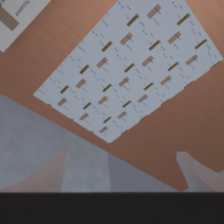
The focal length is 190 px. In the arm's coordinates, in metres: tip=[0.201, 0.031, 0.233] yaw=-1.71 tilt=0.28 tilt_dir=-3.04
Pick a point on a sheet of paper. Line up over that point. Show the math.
Sheet of paper: at (131, 62)
Going straight down, the gripper lands at: (103, 36)
Offset right in the picture ≈ 0.051 m
Offset up in the picture ≈ -0.047 m
Picture right, in the arm's axes = (cos(yaw), sin(yaw)) = (cos(-1.71), sin(-1.71)) = (-0.139, -0.990)
Picture up, in the arm's axes = (-sin(yaw), cos(yaw)) = (0.990, -0.139)
Move = offset right · picture right + offset up · picture up = 0.051 · (-0.139, -0.990) + (-0.047) · (0.990, -0.139) = (-0.054, -0.044) m
Target = tip + move = (0.201, 0.031) + (-0.054, -0.044) = (0.147, -0.013) m
Distance to move = √((-0.054)² + (-0.044)²) = 0.070 m
Already lined up (within 0.02 m)? 0.070 ≥ 0.02, so no
